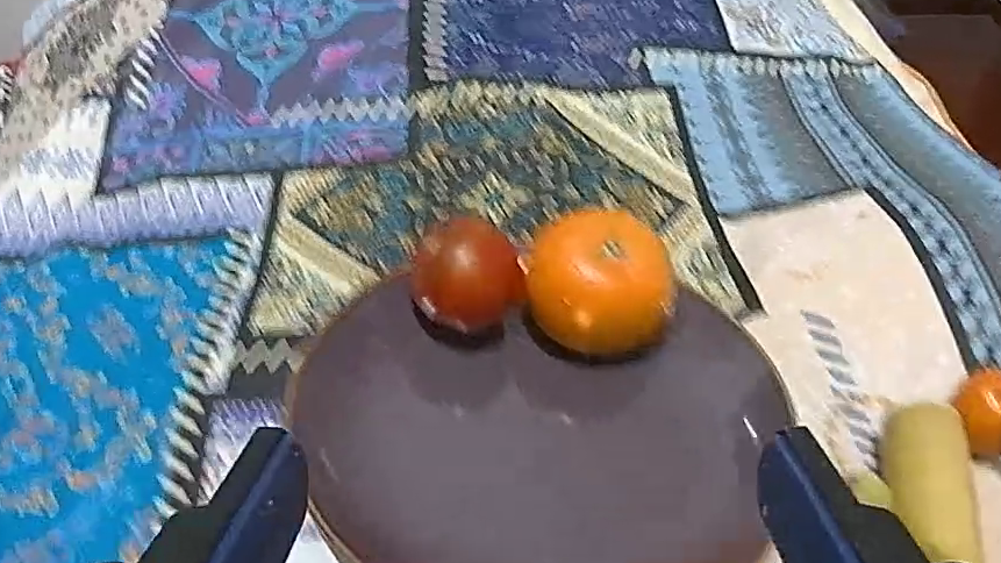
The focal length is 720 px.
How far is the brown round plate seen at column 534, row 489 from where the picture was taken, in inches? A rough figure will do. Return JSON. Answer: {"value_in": 10}
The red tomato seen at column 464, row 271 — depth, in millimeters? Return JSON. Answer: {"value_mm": 283}
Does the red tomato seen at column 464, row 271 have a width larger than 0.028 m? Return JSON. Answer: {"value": true}
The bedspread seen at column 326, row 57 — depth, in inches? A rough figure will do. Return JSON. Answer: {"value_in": 17}
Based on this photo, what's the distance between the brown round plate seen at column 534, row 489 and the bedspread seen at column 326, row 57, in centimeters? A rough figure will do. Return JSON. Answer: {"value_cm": 31}
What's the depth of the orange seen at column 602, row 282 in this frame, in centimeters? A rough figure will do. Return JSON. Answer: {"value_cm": 28}
